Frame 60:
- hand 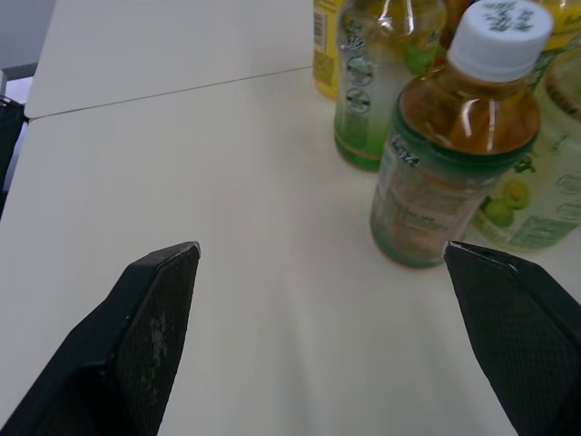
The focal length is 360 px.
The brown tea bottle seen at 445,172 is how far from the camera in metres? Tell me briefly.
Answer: 0.158 m, roughly.
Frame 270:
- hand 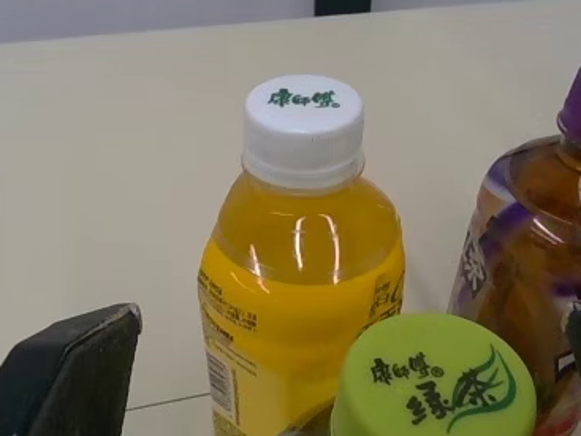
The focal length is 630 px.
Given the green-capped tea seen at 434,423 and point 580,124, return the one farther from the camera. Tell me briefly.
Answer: Point 580,124.
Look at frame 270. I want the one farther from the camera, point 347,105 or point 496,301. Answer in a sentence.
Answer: That would be point 496,301.
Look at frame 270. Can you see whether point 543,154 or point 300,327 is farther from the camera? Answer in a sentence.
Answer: I'd go with point 543,154.
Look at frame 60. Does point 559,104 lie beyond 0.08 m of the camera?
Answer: Yes.
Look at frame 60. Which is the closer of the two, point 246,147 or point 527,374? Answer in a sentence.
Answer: It looks like point 527,374 is nearer.
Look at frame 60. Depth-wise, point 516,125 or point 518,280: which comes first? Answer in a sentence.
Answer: That would be point 518,280.
